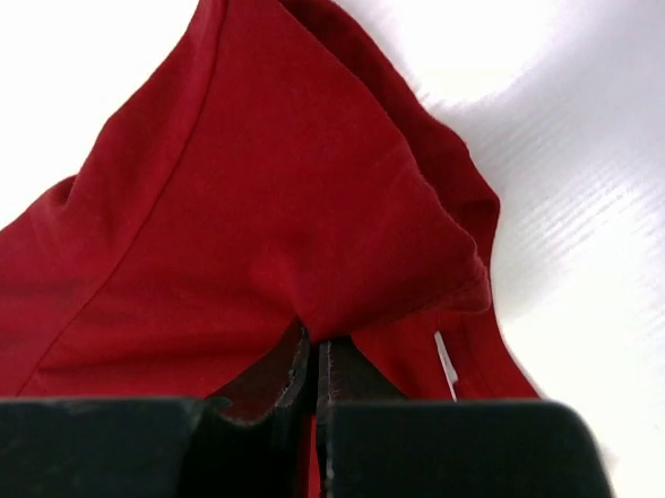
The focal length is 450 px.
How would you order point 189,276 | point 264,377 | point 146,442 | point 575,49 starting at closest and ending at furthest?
point 146,442 → point 264,377 → point 575,49 → point 189,276

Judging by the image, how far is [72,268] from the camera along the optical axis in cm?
22.0

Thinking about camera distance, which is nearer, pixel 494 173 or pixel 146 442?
pixel 146 442

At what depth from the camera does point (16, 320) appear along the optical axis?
0.773ft

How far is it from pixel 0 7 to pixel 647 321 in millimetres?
341

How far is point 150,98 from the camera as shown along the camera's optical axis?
0.639ft

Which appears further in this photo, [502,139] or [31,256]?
[31,256]

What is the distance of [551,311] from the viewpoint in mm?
197

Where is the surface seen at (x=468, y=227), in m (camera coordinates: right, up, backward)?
(0.058, 0.009, -0.191)

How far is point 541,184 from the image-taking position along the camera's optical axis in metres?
0.186

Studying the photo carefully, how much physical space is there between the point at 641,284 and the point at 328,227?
13.4cm

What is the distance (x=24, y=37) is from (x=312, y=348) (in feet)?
0.769

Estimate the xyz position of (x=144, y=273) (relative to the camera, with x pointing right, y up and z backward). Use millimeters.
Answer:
(-88, -12, -208)

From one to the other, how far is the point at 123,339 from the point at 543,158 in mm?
207

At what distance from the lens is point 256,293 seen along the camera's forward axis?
0.646 feet

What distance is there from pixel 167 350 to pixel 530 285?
171mm

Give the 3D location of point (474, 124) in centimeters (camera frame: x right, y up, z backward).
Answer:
(5.9, 5.2, -18.6)

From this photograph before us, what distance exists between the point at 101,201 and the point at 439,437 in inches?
8.30

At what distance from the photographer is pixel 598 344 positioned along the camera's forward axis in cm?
19.5

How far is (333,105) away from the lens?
17.2cm

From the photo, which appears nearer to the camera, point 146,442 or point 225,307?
point 146,442

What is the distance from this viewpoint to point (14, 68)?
234 millimetres

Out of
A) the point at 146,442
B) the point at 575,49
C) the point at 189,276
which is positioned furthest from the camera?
the point at 189,276
